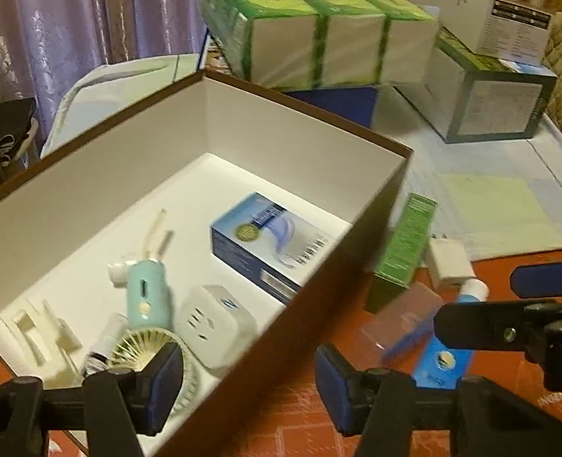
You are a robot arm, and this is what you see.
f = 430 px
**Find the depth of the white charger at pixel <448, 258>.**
roughly 41.0 centimetres

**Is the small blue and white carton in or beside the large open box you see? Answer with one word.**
In

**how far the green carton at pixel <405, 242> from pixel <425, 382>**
roughly 12.5 centimetres

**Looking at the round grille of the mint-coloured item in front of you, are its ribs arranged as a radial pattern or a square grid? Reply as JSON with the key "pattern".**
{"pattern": "radial"}

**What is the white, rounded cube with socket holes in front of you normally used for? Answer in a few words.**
Plugging in electrical devices

